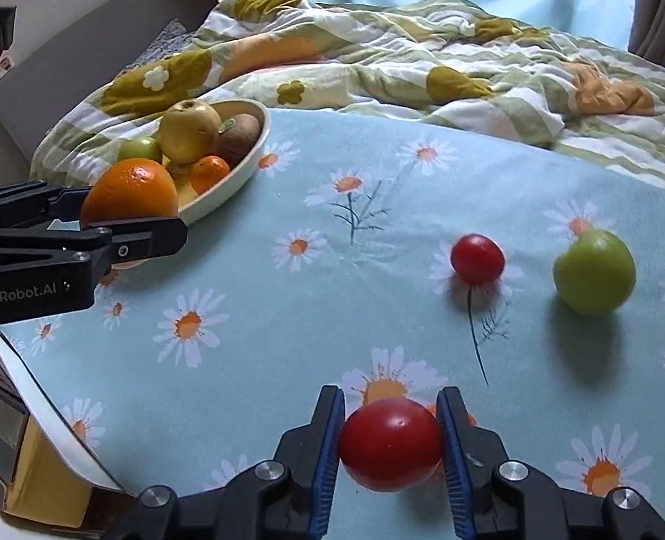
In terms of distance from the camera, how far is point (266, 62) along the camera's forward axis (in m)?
0.875

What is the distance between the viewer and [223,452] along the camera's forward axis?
20.5 cm

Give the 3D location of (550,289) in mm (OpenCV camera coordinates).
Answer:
(141, 11, 219)

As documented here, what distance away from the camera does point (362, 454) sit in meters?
0.096

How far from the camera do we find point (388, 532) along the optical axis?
0.159 m

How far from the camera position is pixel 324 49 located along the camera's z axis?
34.53 inches

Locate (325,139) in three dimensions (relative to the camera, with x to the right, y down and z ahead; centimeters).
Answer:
(-0.9, -13.1, 36.6)

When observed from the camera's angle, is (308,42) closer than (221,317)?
No

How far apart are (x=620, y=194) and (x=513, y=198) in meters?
0.104

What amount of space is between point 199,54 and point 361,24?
0.433 m

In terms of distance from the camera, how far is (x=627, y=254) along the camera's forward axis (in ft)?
0.556

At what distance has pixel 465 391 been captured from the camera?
0.195 m

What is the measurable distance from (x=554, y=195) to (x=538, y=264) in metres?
0.077

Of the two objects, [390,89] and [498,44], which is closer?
[390,89]

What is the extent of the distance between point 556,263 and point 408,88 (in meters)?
0.618

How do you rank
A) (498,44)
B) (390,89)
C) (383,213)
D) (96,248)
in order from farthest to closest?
(498,44), (390,89), (383,213), (96,248)

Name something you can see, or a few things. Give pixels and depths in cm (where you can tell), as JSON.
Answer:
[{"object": "bowl", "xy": [238, 172], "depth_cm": 30.7}, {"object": "red tomato", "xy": [391, 446], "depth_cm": 9.4}, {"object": "daisy-print tablecloth", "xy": [275, 327], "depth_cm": 25.0}, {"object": "green fruit", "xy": [594, 271], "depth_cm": 17.5}, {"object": "rumpled quilt", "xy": [449, 60]}]

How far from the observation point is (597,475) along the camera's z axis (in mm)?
145
